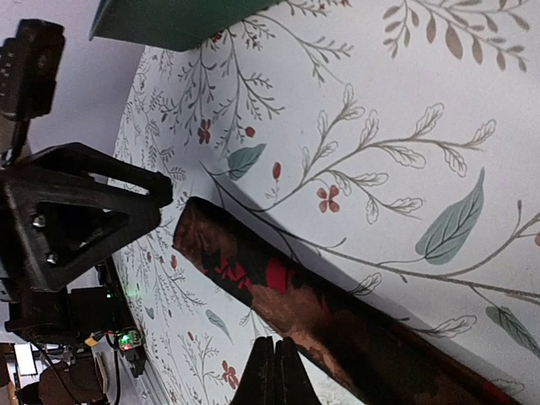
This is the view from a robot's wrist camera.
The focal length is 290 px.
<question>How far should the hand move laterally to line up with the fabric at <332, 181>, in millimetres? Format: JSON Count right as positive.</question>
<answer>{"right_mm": 24}</answer>
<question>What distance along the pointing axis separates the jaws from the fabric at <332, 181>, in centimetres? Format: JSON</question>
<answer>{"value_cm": 4.5}</answer>
